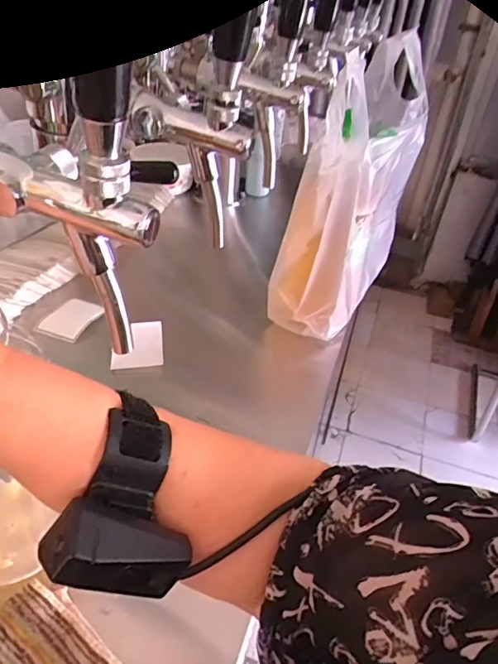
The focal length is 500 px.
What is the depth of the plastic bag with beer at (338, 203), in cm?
86.1
